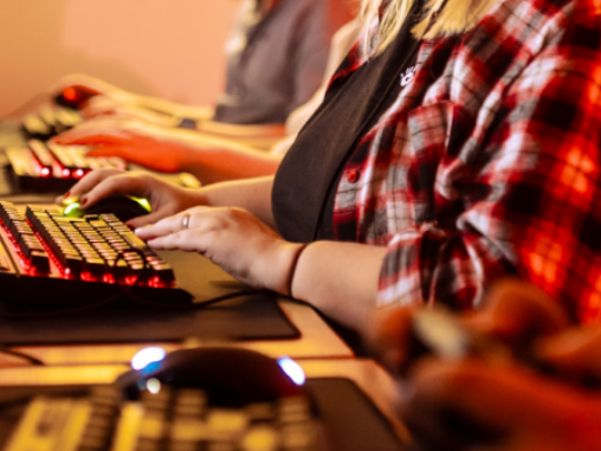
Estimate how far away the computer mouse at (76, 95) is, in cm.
234.4
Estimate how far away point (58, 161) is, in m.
1.559
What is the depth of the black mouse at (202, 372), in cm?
62.0
